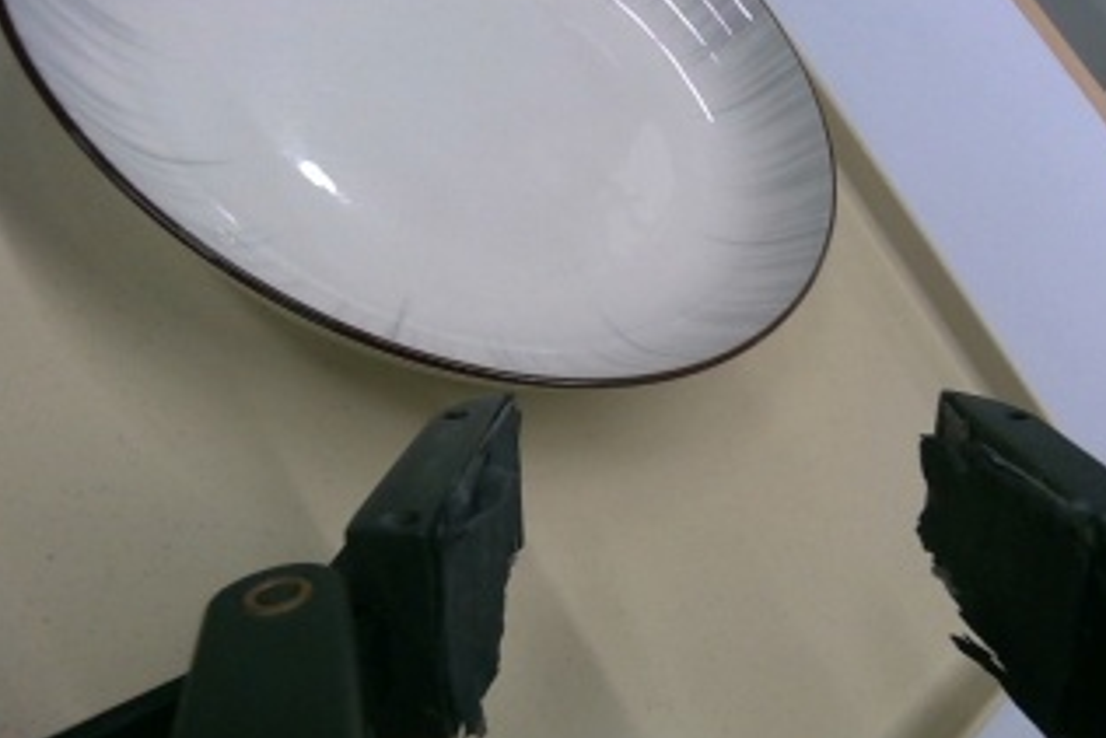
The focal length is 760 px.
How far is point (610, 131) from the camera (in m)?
0.210
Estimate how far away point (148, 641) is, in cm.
11.9
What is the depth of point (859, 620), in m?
0.186
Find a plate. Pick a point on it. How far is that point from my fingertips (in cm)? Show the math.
Where the fingertips would meet: at (719, 463), depth ≈ 11.2 cm
Plate: at (505, 169), depth ≈ 18.9 cm
Ahead = object depth - fingertip depth = 18.9 - 11.2 = 7.7 cm
Right of the fingertips ≈ -4.7 cm
Down from the fingertips ≈ -6.7 cm
Total distance = √(ahead² + right² + down²) = √(7.7² + (-4.7)² + (-6.7)²) = 11.2 cm
